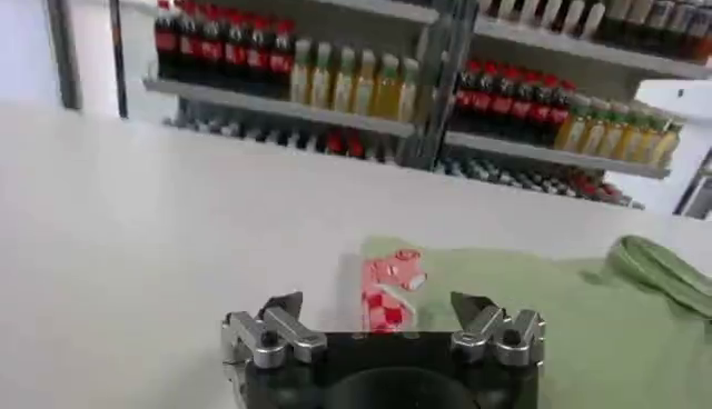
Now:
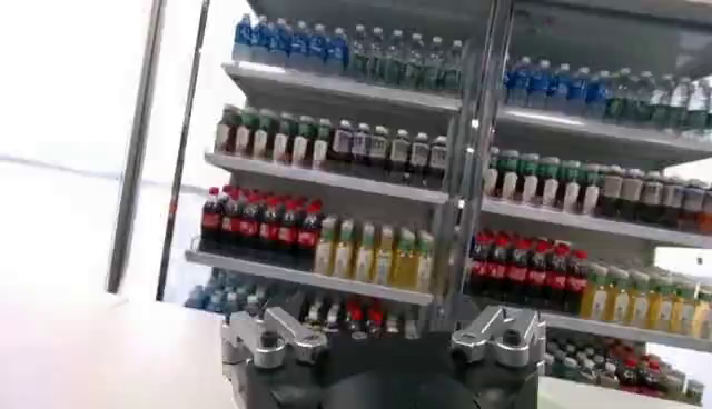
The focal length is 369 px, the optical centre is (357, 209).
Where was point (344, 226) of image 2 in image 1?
[320, 49]
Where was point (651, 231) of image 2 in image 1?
[645, 59]
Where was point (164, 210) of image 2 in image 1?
[107, 32]
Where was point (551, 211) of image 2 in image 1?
[548, 35]
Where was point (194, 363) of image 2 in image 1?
[171, 176]
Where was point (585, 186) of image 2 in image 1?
[591, 4]
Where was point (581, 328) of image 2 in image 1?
[549, 158]
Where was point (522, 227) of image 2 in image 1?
[512, 52]
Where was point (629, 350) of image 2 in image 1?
[589, 179]
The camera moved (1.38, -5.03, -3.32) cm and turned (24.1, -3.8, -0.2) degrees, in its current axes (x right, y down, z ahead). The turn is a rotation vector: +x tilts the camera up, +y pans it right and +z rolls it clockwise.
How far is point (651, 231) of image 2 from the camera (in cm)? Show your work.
In image 1: (645, 59)
Lens distortion: small
With the camera's turn undone = (645, 59) rotated by (-24.1, 3.8, 0.2) degrees = (663, 219)
Parallax in x = 663 - 651 = 12 px
Pixels from centre = 663 - 357 = 306 px
Depth = (focal length * move right - pixels from centre * move ahead) / parallax = (369 * 1.38 - 306 * (-3.32)) / 12 = (509.22 - (-1015.92)) / 12 = 1525.14 / 12 = 127.1 cm
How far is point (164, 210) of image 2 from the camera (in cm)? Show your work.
In image 1: (107, 32)
Lens distortion: small
With the camera's turn undone = (107, 32) rotated by (-24.1, 3.8, 0.2) degrees = (163, 202)
Parallax in y = 202 - 210 = -8 px, too small to triangulate
Depth: about 197.1 cm
